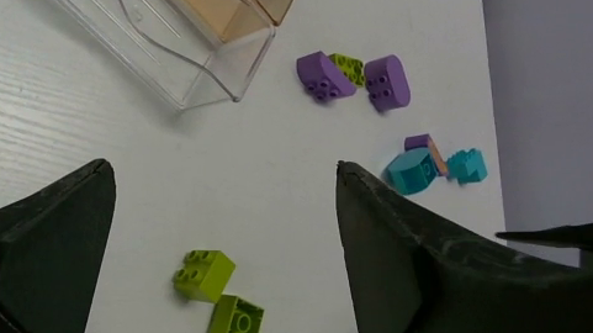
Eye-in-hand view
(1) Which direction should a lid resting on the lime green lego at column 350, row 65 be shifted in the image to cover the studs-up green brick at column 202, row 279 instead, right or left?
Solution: left
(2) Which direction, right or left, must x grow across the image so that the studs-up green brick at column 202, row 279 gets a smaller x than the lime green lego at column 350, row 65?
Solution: right
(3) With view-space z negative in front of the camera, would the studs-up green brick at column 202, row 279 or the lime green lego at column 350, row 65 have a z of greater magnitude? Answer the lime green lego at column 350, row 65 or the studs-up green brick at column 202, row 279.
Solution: the lime green lego
